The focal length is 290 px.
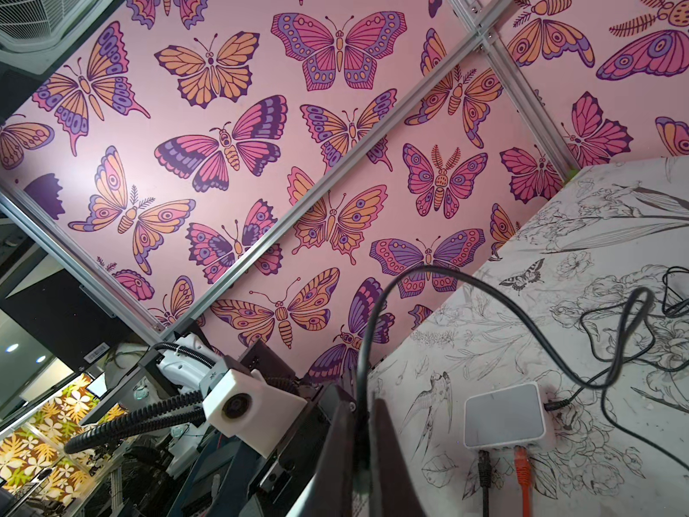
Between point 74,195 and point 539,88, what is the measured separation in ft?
3.538

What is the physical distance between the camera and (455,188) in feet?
2.334

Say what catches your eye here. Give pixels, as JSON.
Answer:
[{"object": "black cable", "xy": [485, 478]}, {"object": "orange cable", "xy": [522, 474]}]

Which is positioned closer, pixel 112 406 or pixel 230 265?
pixel 230 265

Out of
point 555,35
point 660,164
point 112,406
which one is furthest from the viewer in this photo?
point 112,406

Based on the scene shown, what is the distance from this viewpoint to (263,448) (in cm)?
25.4

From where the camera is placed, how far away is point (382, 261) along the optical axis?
737 millimetres

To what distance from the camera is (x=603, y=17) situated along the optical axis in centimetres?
44.0

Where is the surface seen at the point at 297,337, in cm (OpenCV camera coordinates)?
(-12.0, 19.2, 76.8)

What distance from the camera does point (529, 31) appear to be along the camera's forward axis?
559 mm

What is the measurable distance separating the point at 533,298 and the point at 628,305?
0.507 ft

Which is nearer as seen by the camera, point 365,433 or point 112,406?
point 365,433

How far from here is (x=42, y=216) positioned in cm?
69.1

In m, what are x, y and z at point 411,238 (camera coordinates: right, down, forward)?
(0.172, -0.048, 0.730)

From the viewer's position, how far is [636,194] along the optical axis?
1.548 feet

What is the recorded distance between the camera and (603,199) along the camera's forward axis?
52.1 cm

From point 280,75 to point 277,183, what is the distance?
0.224 metres

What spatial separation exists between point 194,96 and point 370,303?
0.608 m
